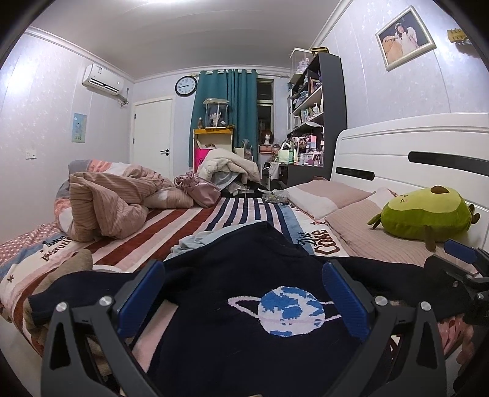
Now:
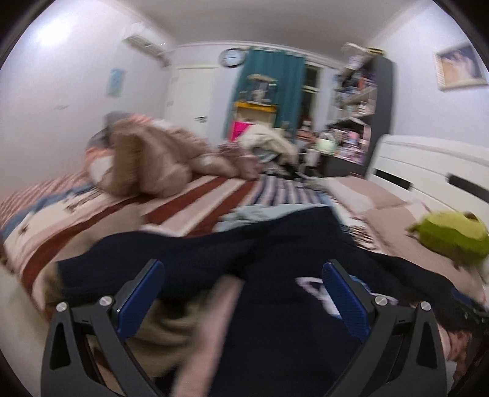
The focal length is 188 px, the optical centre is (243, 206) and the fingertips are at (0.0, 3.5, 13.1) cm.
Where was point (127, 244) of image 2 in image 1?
[80, 281]
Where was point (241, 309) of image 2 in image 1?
[172, 331]
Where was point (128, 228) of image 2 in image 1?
[78, 269]
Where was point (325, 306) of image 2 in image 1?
[261, 323]
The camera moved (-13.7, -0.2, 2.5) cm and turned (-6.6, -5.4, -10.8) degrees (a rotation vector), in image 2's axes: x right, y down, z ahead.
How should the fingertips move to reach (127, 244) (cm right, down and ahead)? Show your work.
Match in image 1: (80, 281)
Lens distortion: too large to triangulate
Estimated depth: about 22.3 cm
Right of the camera: about -16.3 cm
Down from the camera: about 5.4 cm
From the fingertips = (right, down, depth) - fingertips = (-16.3, 5.4, 22.3) - (0.0, 3.5, 13.1) = (-16.3, 1.9, 9.2) cm
Between the fingers? no
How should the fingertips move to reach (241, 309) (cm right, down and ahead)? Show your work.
Match in image 1: (172, 331)
Lens distortion: too large to triangulate
Estimated depth: about 28.5 cm
Right of the camera: about -0.3 cm
Down from the camera: about 17.6 cm
From the fingertips = (right, down, depth) - fingertips = (-0.3, 17.6, 28.5) - (0.0, 3.5, 13.1) = (-0.3, 14.1, 15.4) cm
Between the fingers? no
